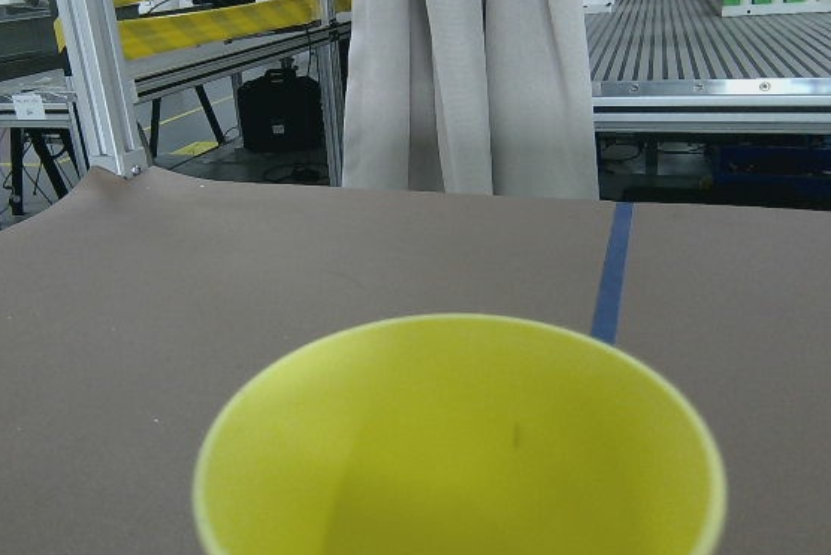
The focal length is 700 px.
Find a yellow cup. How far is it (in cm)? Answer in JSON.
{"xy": [420, 442], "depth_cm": 14.4}
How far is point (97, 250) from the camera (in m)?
0.439
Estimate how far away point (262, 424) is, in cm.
12.1
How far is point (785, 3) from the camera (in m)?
1.434
